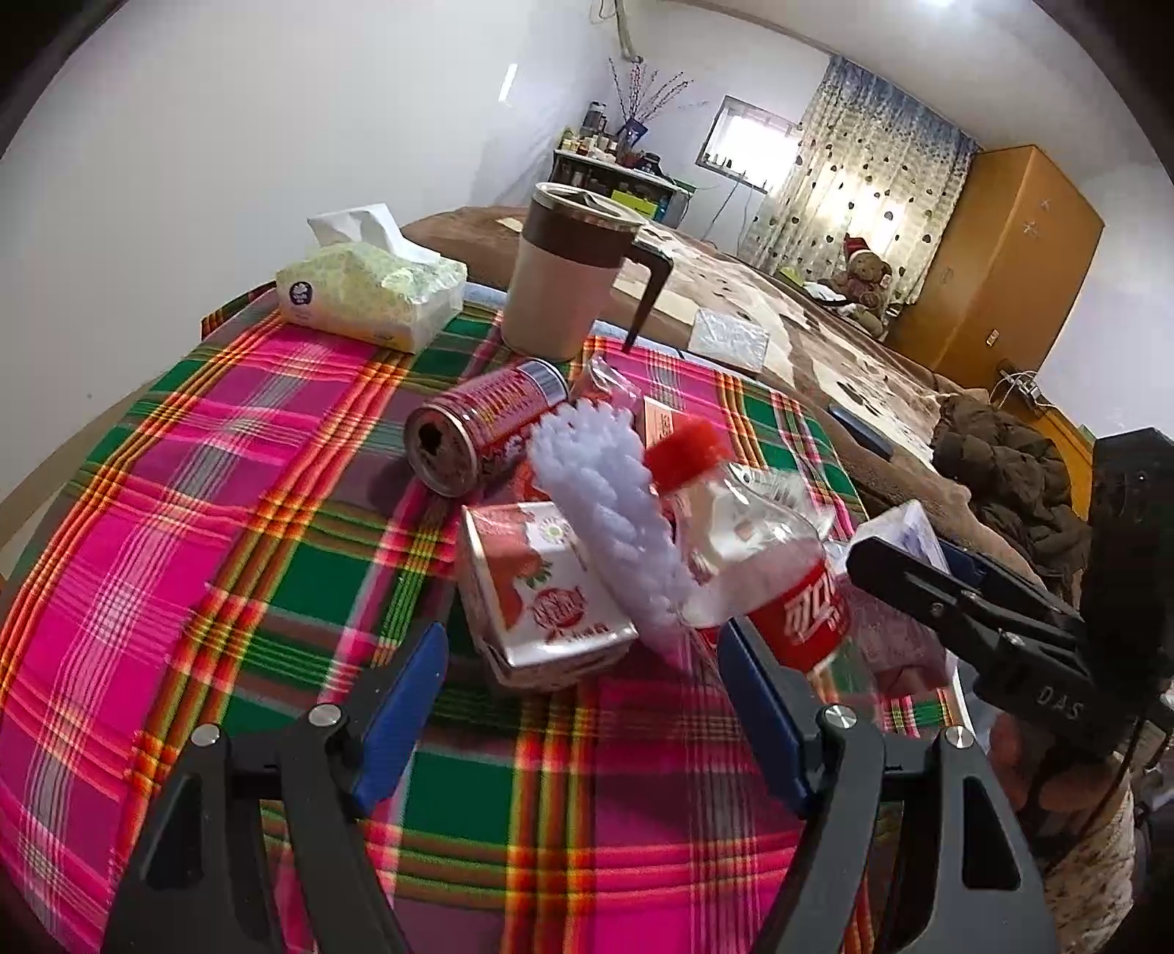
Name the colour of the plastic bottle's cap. The bottle's cap is red.
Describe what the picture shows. A gripper's jaws reach over a plaid-covered table holding a tissue pack, a travel mug, a can, a carton, a plastic bottle and other items, with a second gripper at the right and a bed, curtain and wardrobe in the background.
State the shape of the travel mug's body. The travel mug's body is roughly cylindrical, slightly narrower towards the bottom.
Judging by the image, how wide do you think the red drink can at [478, 425] is (cm)? A rough figure will do. Approximately 5cm
